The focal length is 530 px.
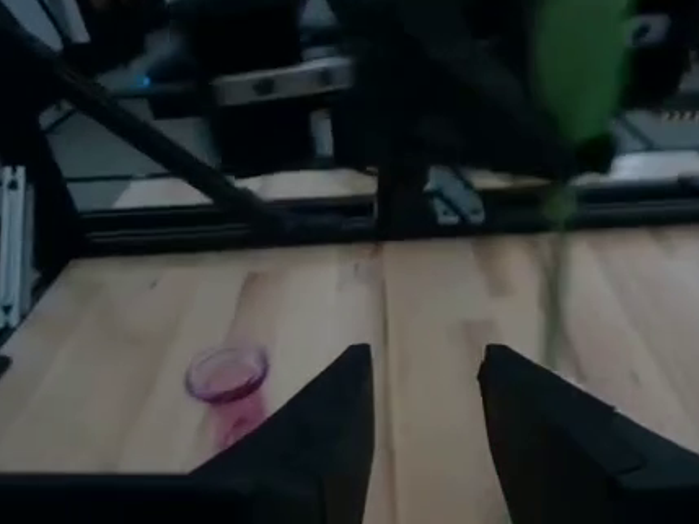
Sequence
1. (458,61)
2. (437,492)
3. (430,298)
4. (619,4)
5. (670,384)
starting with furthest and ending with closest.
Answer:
(430,298), (670,384), (437,492), (458,61), (619,4)

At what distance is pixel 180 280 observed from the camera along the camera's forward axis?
519 mm

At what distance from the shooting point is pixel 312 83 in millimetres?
186

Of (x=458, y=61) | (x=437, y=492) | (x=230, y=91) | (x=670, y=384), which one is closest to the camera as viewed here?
(x=458, y=61)

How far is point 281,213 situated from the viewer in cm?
55.1

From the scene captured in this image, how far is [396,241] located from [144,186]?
34.6cm

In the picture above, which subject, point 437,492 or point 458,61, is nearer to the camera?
point 458,61

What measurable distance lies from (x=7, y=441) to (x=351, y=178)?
1.428 ft

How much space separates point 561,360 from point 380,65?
30.6cm

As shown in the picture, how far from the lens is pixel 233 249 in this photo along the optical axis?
55.7cm

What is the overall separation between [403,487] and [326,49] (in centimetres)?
25.6

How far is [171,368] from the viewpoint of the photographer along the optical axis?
422 mm

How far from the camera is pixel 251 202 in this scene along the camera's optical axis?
54.0 cm

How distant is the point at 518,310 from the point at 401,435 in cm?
16.2

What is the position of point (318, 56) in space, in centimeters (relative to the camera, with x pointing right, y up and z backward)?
(-1.0, 7.1, -18.4)

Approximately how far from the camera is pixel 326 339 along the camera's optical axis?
43.4 centimetres

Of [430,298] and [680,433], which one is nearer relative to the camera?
[680,433]

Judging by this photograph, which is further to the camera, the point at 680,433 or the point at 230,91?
the point at 680,433

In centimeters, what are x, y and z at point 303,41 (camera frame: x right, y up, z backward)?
(-1.5, 7.5, -18.2)

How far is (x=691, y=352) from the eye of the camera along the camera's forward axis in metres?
0.386

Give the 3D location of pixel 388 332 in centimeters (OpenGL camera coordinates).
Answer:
(3.3, -5.9, -43.5)

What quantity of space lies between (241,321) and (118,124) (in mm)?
214

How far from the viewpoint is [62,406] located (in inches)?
15.75
